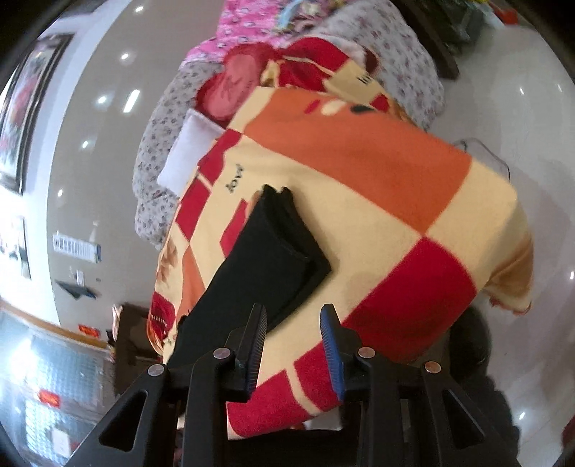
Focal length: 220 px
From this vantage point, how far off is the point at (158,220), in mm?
Estimated at 1069 mm.
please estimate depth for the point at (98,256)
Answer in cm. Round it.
Estimated at 132 cm.
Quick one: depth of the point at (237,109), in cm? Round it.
76 cm from the camera.
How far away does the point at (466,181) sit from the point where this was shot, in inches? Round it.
I'd estimate 3 in.
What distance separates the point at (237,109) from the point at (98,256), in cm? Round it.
The distance is about 158 cm.
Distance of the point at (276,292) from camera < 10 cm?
No
